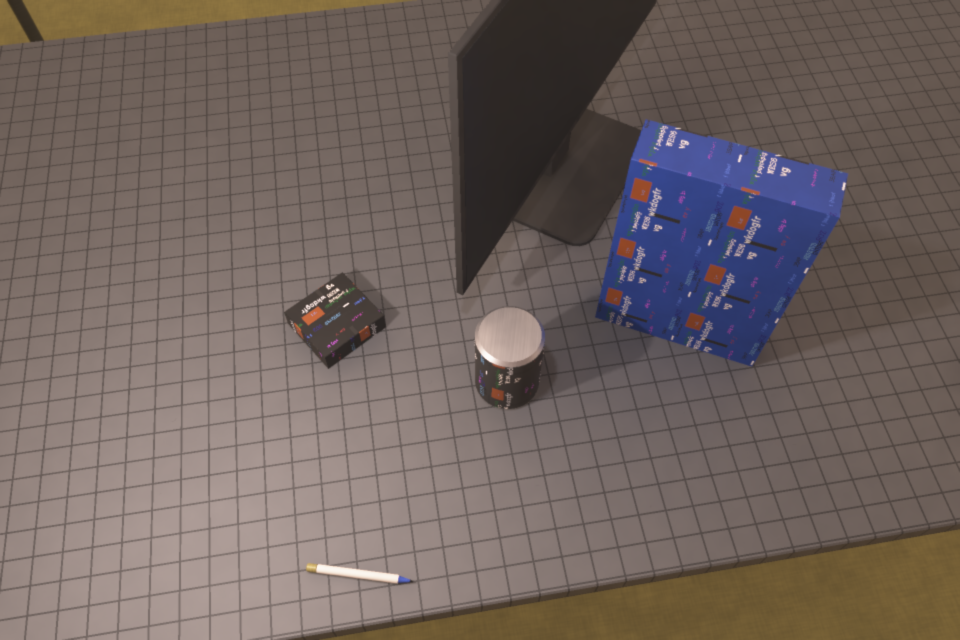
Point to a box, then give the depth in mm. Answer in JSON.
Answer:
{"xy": [335, 320], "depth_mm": 1001}

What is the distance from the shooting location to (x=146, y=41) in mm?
1283

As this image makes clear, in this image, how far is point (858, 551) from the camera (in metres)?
1.614

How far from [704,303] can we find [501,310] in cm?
22.3

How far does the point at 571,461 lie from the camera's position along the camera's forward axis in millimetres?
943

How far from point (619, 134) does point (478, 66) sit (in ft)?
1.640

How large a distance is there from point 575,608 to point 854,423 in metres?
0.759

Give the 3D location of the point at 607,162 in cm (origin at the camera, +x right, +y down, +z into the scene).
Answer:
(17.1, -21.1, 115.1)

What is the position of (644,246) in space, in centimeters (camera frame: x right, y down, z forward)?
(17.1, -7.6, 89.2)

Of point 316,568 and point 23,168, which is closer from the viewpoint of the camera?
point 316,568

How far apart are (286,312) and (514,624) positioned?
826mm

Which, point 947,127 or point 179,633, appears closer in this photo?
point 179,633

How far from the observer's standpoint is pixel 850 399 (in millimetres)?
983

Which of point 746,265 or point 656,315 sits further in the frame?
point 656,315

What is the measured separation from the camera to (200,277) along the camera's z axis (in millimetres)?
1066

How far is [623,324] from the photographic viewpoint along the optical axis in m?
1.027

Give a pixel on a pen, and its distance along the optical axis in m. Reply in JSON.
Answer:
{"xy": [356, 573], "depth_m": 0.872}

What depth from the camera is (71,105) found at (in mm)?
1216

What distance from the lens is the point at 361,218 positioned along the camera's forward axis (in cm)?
111.4
